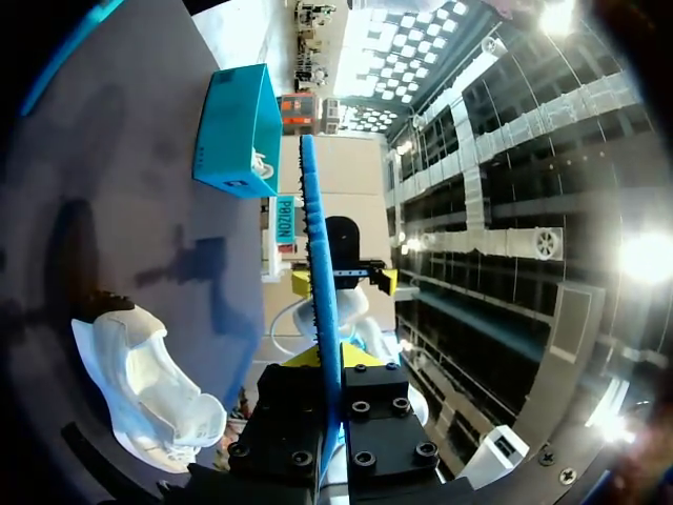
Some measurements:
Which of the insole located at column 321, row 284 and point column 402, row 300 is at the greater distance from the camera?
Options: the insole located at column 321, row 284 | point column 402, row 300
point column 402, row 300
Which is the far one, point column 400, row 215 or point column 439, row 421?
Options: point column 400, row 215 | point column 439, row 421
point column 400, row 215
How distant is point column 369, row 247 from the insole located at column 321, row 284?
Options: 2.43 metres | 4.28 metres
2.43 metres
